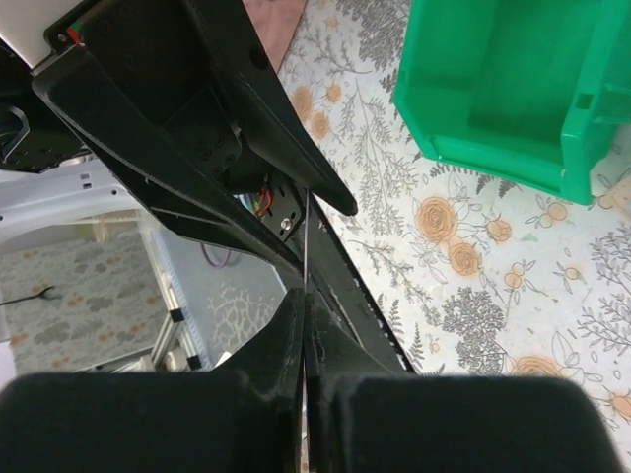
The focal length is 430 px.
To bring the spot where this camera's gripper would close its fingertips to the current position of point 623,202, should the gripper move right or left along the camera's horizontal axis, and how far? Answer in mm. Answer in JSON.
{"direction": "right", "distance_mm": 186}

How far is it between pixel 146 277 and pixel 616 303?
2494 mm

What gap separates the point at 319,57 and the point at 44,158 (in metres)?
0.29

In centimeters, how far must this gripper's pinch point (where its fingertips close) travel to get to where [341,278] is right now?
32.6

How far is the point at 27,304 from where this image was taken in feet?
7.16

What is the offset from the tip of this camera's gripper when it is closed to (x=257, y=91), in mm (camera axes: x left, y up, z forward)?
(21, 80, 28)

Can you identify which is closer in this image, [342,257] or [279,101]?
[279,101]

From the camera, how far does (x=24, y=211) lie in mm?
402

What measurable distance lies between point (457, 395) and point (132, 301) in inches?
101.59

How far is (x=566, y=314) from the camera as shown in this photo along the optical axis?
29.4cm

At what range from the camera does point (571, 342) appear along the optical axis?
0.29 metres

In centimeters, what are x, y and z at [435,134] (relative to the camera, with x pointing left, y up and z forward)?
(-8.5, 7.2, 30.4)

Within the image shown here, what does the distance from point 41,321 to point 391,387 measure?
2.60 m

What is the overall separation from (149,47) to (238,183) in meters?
0.36

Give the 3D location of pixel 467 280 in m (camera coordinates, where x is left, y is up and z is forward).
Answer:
(-0.125, -0.036, 0.351)

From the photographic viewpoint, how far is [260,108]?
17.9 cm

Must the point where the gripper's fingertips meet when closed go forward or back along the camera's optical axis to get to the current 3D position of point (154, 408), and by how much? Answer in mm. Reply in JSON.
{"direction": "back", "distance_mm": 118}

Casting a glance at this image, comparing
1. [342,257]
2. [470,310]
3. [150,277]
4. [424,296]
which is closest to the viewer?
[470,310]

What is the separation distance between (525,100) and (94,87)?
0.27m

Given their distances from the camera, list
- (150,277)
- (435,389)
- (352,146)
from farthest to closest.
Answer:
1. (150,277)
2. (352,146)
3. (435,389)

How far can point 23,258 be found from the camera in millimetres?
2271

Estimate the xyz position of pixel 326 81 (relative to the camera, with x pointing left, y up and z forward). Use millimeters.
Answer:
(-12, 162, 447)

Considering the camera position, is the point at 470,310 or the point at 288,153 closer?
the point at 288,153

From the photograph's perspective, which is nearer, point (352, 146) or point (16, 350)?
point (352, 146)

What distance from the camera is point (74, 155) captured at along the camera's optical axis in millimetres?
280

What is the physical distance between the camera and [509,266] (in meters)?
0.32

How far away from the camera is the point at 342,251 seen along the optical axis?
0.47 metres
